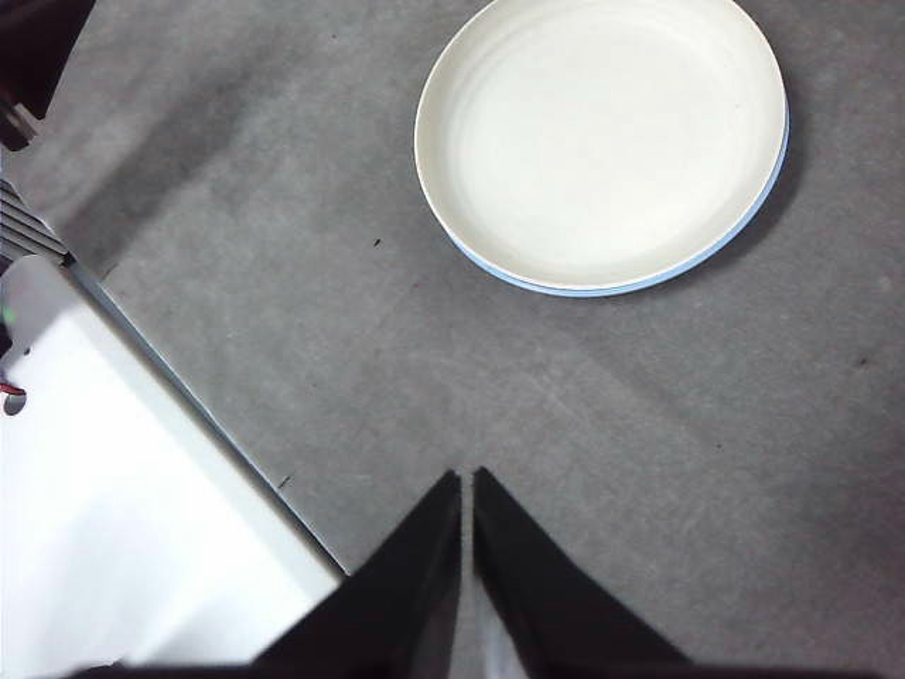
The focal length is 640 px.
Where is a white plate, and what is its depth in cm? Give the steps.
Position in the image: (601, 140)
Endpoints: (415, 147), (784, 147)
Size in the image = 784 − 415 = 369 px
Actual size ≈ 20.3 cm
Distance = focal length × actual size / size in the image = 640 × 20.3 / 369 = 35.2 cm
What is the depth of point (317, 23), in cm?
48.6
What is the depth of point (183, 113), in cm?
49.7
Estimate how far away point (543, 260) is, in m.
0.362
